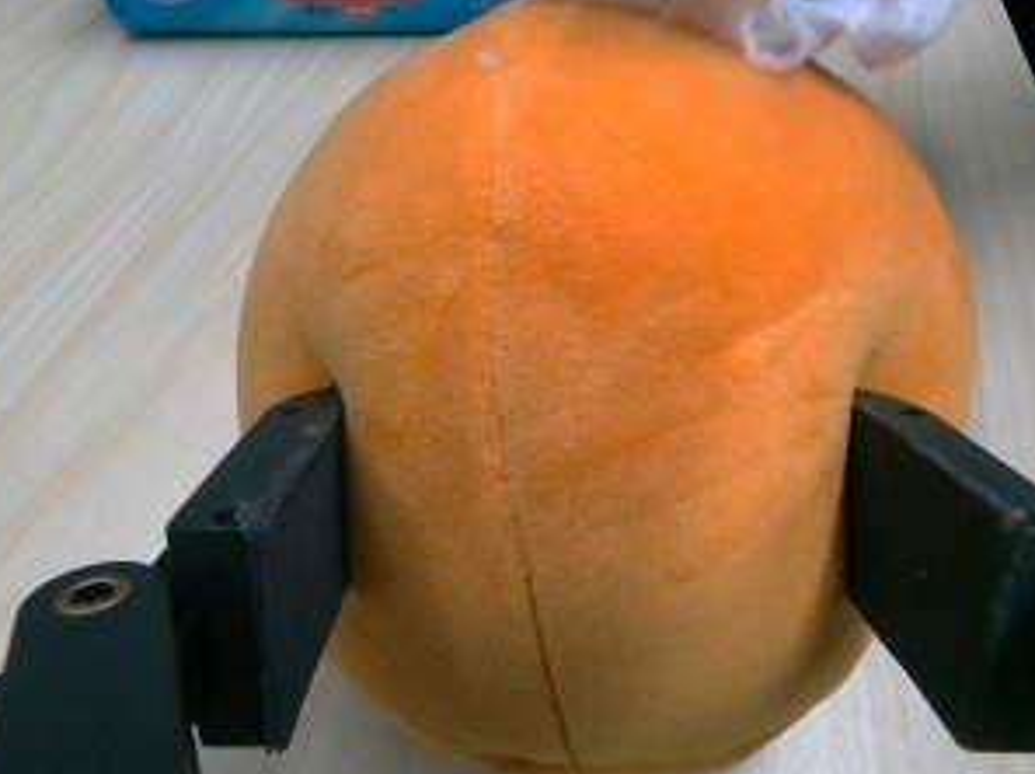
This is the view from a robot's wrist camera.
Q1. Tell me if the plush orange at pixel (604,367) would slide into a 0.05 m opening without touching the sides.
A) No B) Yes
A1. A)

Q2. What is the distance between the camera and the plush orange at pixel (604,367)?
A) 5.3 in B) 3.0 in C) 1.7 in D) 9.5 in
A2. B)

